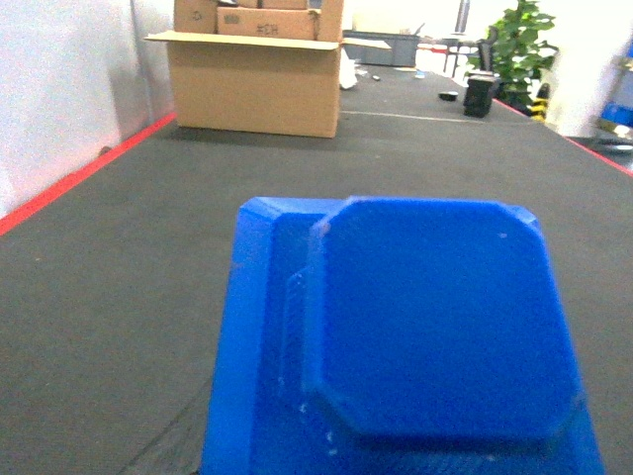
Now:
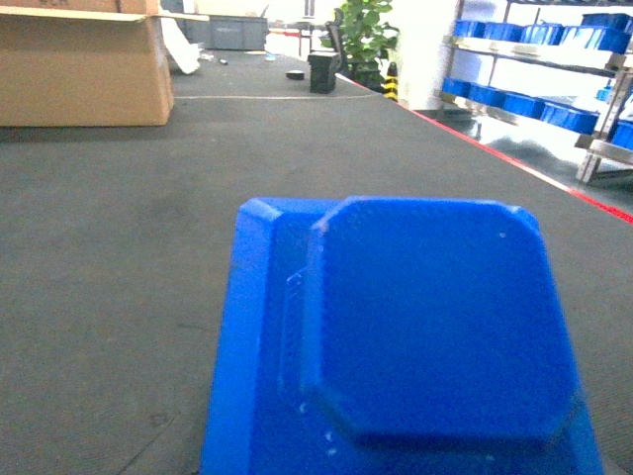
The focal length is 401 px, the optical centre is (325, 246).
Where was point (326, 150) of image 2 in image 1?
[484, 177]
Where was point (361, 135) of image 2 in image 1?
[518, 164]
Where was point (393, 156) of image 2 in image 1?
[553, 191]
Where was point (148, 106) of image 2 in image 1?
[323, 120]
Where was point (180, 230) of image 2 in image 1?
hidden
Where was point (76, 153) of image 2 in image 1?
[266, 157]
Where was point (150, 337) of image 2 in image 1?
hidden
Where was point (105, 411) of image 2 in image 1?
hidden
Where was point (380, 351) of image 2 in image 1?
on the gripper
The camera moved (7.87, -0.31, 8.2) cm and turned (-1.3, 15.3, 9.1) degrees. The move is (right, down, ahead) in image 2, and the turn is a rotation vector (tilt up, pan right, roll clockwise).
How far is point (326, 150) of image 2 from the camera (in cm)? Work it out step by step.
Match in image 1: (484, 177)
Lens distortion: small
Without the rotation = (484, 177) rotated by (1.3, -15.3, -9.1) degrees = (358, 157)
Disparity in x = 358 - 326 = 32 px
Pixels from centre = 358 - 325 = 33 px
Depth = (focal length * move right - pixels from centre * move ahead) / disparity = (401 * 7.87 - 33 * 8.2) / 32 = (3155.87 - 270.6) / 32 = 2885.27 / 32 = 90.2 cm
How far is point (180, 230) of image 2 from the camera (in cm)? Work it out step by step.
Match in image 1: hidden, so can't triangulate
Depth ≈ 56.4 cm
